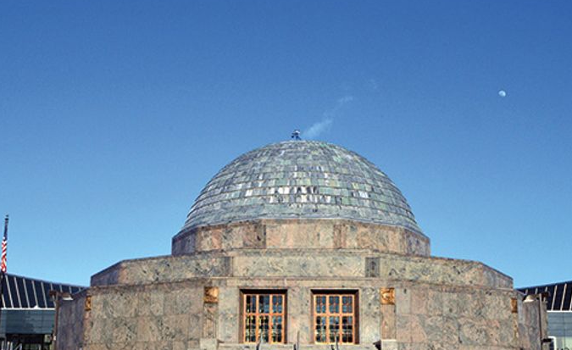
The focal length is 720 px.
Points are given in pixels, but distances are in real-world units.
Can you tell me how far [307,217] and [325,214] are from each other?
2.79 feet

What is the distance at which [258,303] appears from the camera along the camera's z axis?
2276 cm

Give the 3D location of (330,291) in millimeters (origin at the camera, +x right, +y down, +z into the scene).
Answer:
(1422, 3707, 22611)

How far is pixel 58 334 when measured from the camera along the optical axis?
27064mm

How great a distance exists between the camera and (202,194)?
105ft

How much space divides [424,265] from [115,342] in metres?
10.8

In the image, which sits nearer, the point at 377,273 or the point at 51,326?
the point at 377,273

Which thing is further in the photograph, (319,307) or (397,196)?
(397,196)

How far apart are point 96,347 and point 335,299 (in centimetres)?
827

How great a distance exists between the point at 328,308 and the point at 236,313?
2884 mm

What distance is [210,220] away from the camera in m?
29.0

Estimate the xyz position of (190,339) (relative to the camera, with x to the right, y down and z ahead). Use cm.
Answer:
(-294, 506, 2196)

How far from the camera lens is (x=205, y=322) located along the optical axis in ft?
72.0

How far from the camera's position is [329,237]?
26.1 metres

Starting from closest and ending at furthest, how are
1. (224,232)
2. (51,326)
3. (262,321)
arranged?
(262,321) → (224,232) → (51,326)

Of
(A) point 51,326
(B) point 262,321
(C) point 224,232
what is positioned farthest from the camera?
(A) point 51,326

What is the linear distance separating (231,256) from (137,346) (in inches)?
165

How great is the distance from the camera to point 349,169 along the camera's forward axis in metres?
30.5

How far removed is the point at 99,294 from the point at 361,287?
910 centimetres

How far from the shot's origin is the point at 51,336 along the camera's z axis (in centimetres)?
4022

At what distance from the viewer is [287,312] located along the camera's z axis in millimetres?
22248

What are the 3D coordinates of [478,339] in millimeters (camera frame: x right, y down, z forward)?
(6256, 5349, 23052)

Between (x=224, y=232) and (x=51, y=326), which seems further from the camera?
(x=51, y=326)
